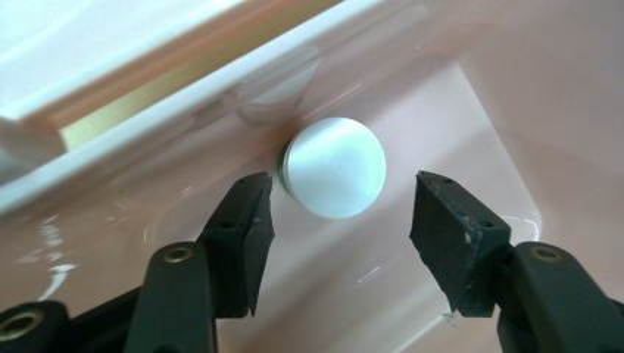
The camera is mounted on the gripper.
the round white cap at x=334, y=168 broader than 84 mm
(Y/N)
N
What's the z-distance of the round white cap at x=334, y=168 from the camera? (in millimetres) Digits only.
124
